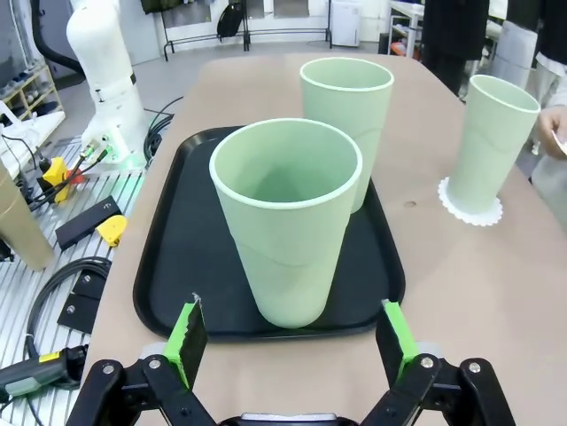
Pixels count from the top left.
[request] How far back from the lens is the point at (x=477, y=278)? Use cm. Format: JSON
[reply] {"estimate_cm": 29.5}
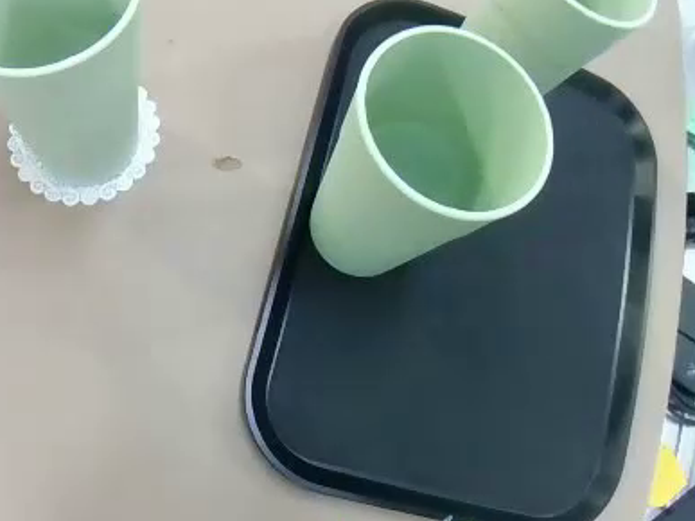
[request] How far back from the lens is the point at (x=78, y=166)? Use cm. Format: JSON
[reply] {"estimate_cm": 33.7}
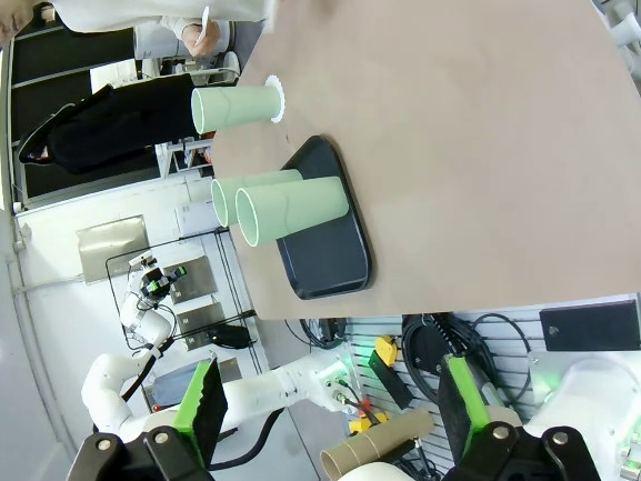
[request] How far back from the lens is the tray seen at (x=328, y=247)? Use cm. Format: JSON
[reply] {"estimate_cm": 71.6}
